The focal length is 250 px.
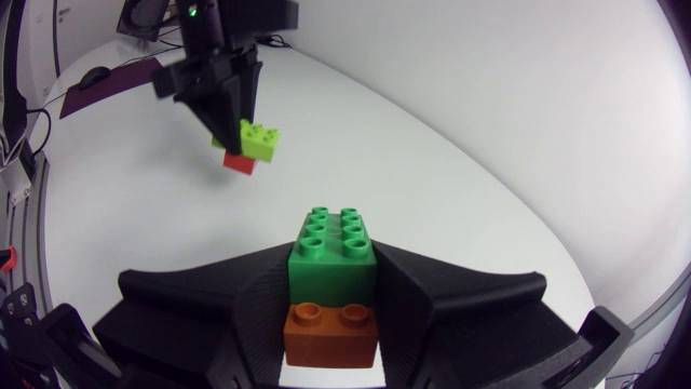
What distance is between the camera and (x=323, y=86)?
0.652 m

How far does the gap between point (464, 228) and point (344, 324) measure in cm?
38.3

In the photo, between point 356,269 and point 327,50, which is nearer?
point 356,269

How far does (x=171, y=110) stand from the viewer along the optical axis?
0.405 metres

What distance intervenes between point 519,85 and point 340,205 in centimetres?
52.7

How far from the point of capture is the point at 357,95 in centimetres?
66.5

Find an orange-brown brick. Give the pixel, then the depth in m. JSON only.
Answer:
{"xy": [330, 332], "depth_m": 0.072}

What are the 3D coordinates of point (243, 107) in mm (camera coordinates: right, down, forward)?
(-93, -74, 227)

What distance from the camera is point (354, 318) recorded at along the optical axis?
2.91 inches

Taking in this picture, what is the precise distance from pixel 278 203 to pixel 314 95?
0.366 meters

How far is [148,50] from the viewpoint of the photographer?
0.639 m

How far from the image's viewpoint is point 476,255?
34.4 centimetres

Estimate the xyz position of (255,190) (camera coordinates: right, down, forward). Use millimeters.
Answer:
(-111, 12, 326)

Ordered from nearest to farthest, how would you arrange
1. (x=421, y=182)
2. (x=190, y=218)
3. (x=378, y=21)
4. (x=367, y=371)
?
1. (x=367, y=371)
2. (x=190, y=218)
3. (x=421, y=182)
4. (x=378, y=21)

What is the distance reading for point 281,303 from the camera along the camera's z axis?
73mm

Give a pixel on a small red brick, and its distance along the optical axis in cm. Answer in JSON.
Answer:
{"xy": [240, 162], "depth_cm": 22.8}

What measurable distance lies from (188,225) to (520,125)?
711 mm

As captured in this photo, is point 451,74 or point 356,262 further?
point 451,74

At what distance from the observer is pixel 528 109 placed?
1.481 ft

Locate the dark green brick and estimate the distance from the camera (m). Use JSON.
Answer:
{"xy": [332, 247], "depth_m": 0.099}
